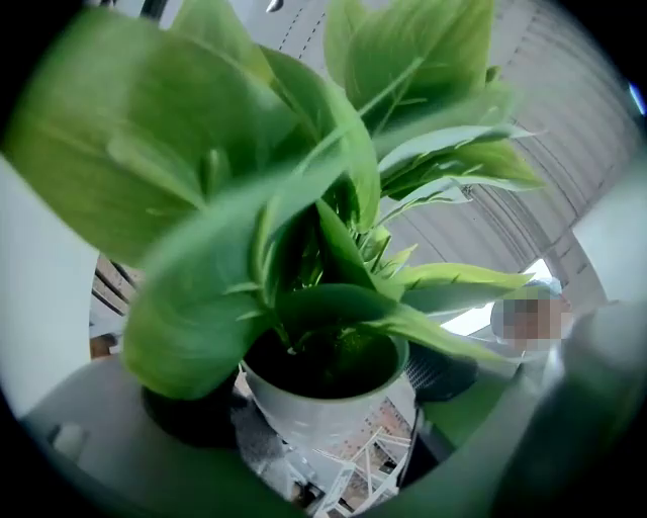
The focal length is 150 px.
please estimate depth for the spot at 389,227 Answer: Around 179.8 cm
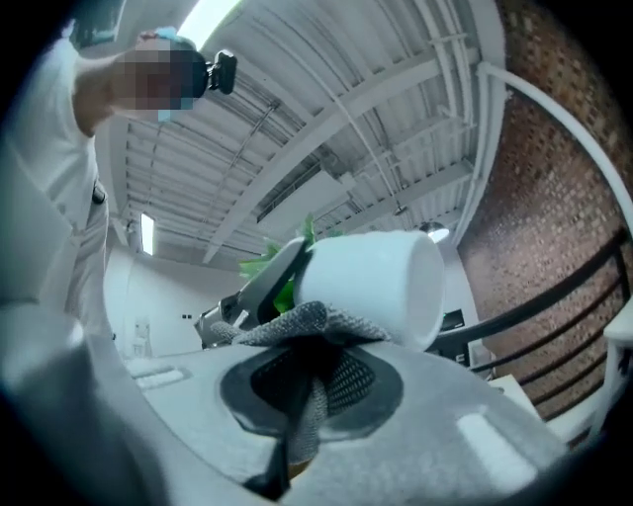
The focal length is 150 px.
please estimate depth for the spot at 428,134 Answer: Around 142.2 cm
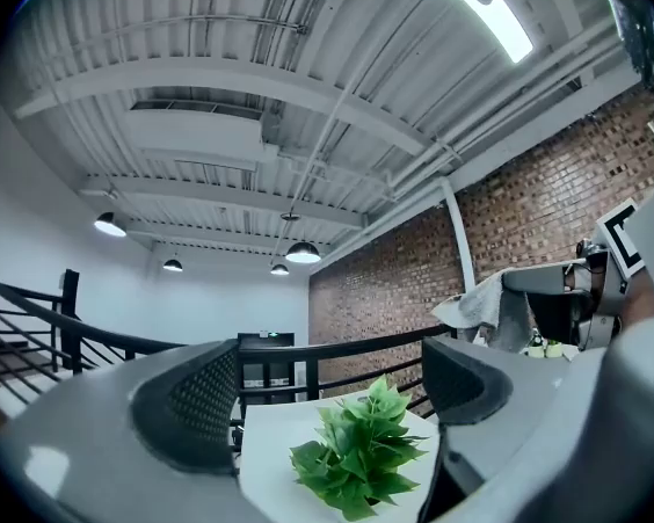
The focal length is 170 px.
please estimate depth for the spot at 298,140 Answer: Around 181.4 cm
